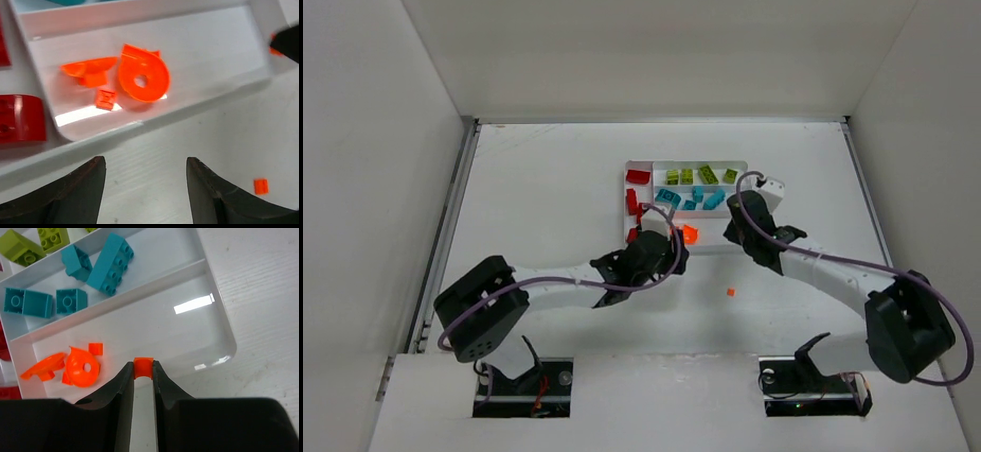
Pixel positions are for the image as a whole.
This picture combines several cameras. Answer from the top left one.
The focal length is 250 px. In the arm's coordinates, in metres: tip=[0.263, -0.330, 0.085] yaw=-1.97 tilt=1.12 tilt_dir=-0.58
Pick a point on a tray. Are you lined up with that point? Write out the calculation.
Tray: at (208, 37)
Where the gripper would land if it went straight down: (122, 170)
Gap right in the picture: about 0.091 m
Gap up in the picture: about 0.146 m
Picture right, in the arm's axes = (cos(yaw), sin(yaw)) = (cos(-1.97), sin(-1.97)) = (-0.389, -0.921)
Picture up, in the arm's axes = (-sin(yaw), cos(yaw)) = (0.921, -0.389)
Move = gap right * picture right + gap up * picture up = 0.091 * (-0.389, -0.921) + 0.146 * (0.921, -0.389) = (0.099, -0.141) m
New position = tip + move = (0.263, -0.330) + (0.099, -0.141) = (0.362, -0.471) m
Length of the move = sqrt(0.099^2 + (-0.141)^2) = 0.172 m
Lined up (within 0.02 m)? 0.172 >= 0.02, so no
